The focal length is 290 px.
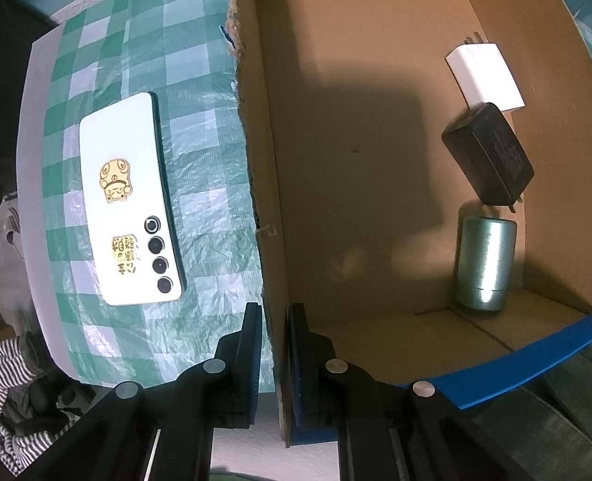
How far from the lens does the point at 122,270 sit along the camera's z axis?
0.616 feet

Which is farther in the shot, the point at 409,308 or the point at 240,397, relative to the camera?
the point at 409,308

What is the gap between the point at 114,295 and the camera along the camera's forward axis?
19.0cm

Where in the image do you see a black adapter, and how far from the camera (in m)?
(487, 156), 0.149 m

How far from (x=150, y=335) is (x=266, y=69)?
0.730 ft

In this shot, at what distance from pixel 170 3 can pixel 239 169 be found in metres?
0.175

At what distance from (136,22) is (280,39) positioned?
5.34 inches

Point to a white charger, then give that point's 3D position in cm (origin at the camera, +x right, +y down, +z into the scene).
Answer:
[485,74], at (14.7, -12.3, 15.3)

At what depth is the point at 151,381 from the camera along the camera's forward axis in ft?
0.667

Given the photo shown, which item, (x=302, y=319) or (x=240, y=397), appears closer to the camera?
(x=240, y=397)

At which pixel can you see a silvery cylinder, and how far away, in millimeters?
(485,265), 162 millimeters

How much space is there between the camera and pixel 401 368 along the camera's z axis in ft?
0.431

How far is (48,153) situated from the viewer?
17.8cm

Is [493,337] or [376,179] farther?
[376,179]

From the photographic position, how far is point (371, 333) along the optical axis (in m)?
0.175

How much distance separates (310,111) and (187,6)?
148 mm

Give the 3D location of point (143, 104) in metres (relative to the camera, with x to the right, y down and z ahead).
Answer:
(-0.113, -0.103, 0.174)

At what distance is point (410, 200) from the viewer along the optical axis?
19.2 centimetres

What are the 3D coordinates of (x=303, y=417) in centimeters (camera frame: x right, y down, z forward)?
(0.3, 4.7, 6.5)

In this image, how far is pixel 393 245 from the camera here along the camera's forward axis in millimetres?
195
